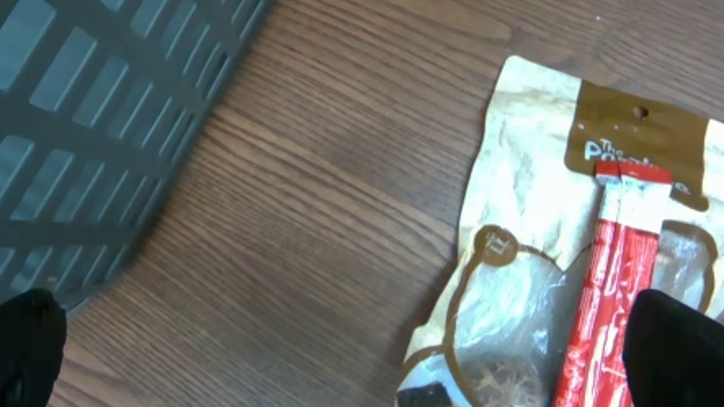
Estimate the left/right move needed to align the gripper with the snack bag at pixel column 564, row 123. 12.7 cm right
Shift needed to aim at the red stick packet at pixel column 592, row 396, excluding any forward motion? 11.4 cm right, 13.4 cm down
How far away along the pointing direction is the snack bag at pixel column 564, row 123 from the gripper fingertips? approximately 19.5 cm
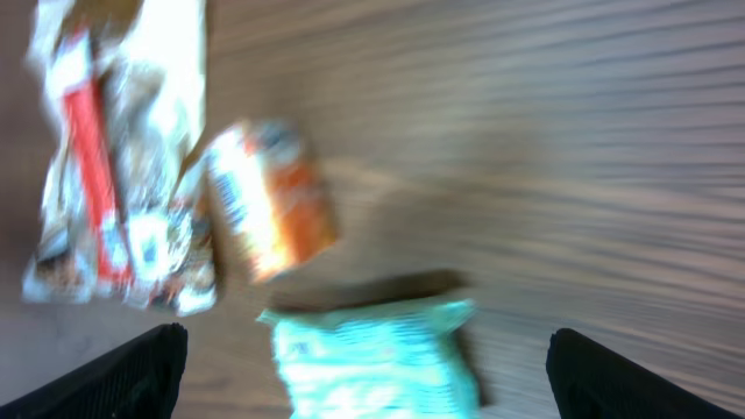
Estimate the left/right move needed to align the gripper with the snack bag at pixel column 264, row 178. 5.0 cm left
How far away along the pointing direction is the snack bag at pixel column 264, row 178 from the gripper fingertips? approximately 9.6 cm
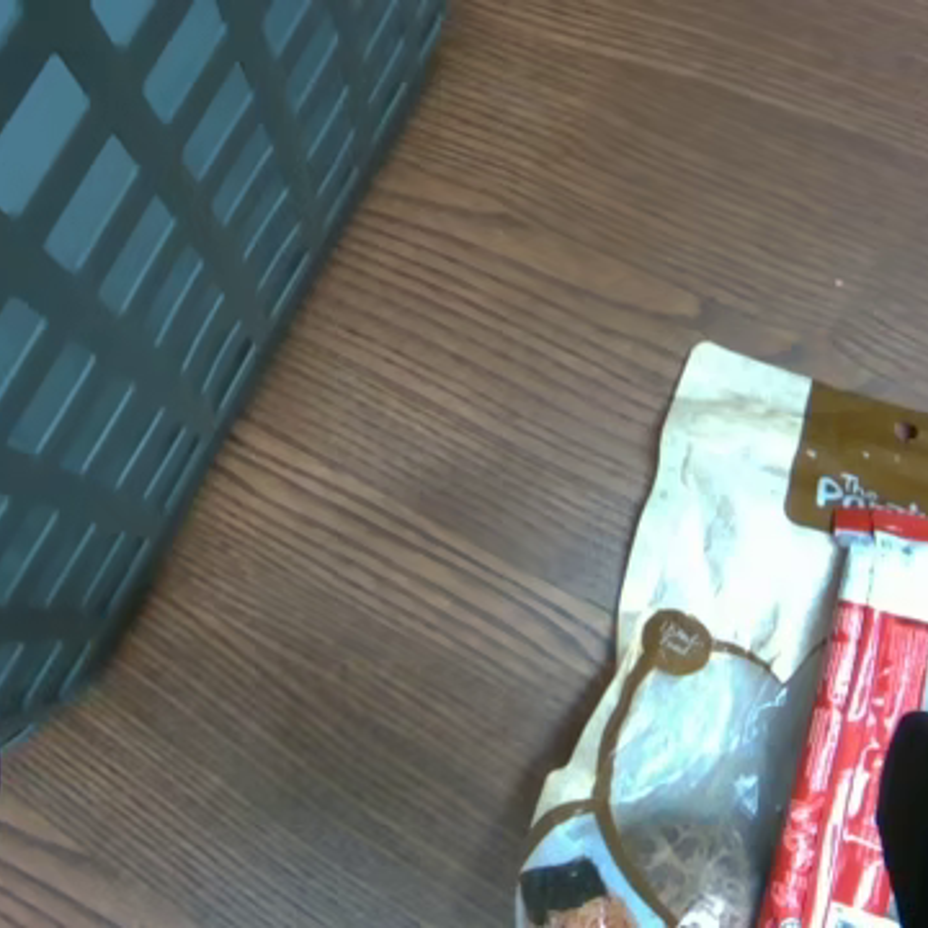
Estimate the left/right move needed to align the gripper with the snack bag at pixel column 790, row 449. 12.8 cm right
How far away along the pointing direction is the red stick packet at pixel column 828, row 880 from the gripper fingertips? approximately 8.8 cm
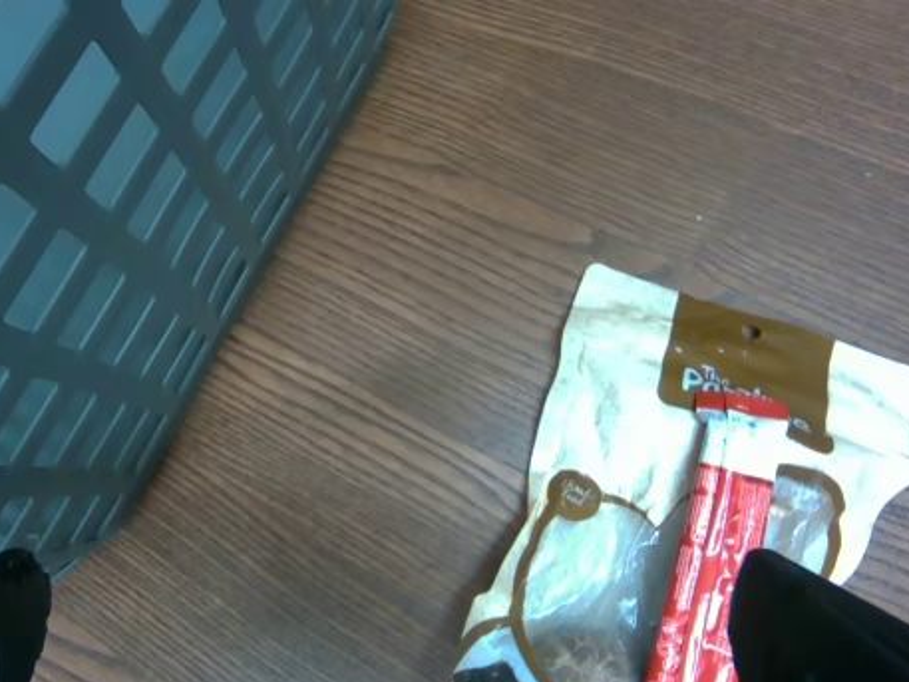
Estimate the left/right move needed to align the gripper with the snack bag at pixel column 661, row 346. 12.8 cm right
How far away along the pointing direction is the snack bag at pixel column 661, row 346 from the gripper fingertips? approximately 19.4 cm
